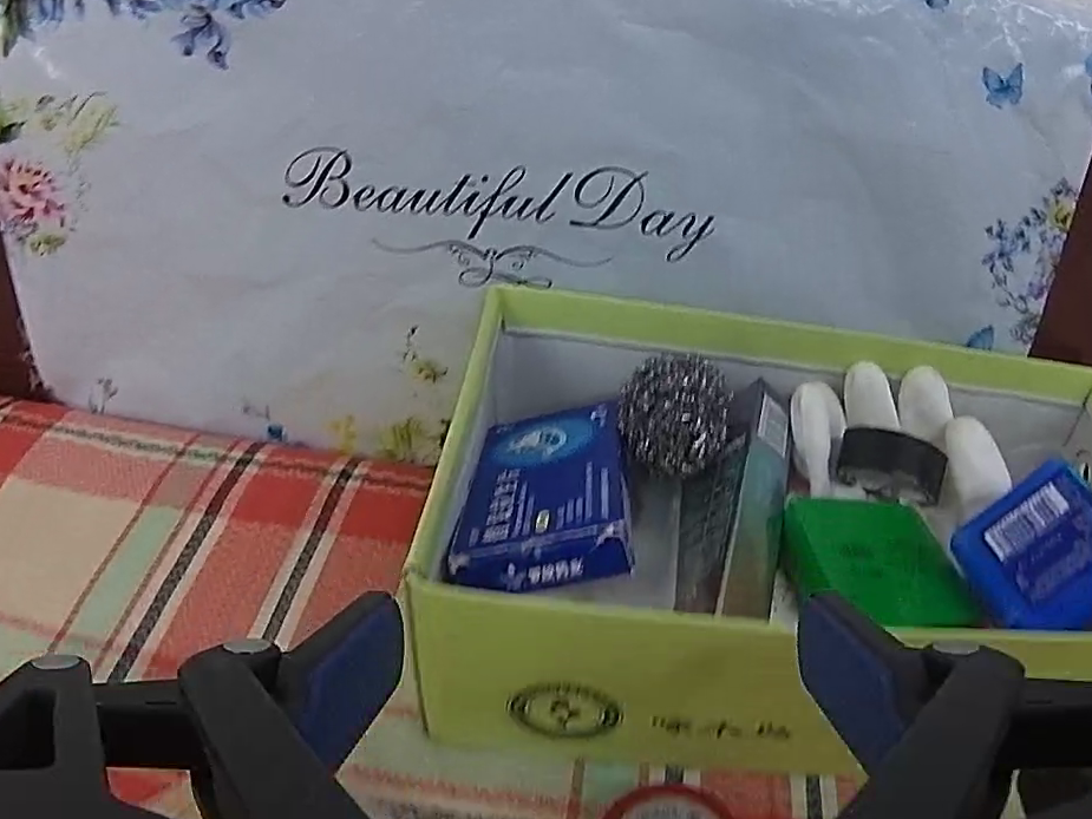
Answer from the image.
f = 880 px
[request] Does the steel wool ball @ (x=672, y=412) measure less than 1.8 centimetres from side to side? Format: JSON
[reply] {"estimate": false}
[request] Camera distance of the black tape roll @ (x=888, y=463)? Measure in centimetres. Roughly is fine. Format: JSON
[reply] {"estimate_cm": 34}
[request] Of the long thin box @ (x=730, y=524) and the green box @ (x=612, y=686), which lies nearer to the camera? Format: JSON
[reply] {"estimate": "green box"}
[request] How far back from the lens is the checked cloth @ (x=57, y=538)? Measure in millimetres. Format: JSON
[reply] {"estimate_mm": 329}
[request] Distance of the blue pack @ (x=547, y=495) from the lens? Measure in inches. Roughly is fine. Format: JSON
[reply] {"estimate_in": 12}
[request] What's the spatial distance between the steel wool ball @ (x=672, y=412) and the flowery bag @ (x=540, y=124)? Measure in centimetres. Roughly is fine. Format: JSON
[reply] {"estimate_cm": 12}
